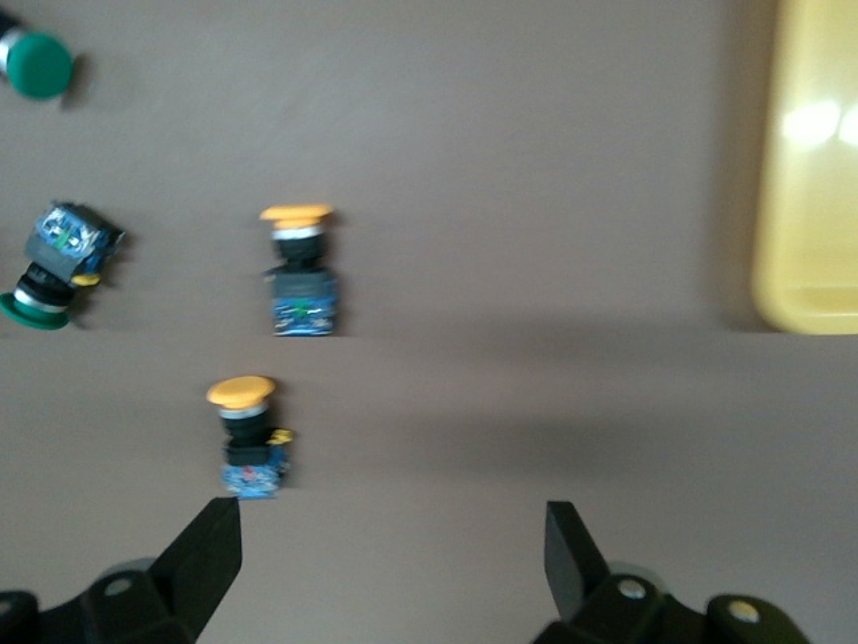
> Next: overall length of the yellow button @ <246, 392>. (Unit: mm)
42 millimetres
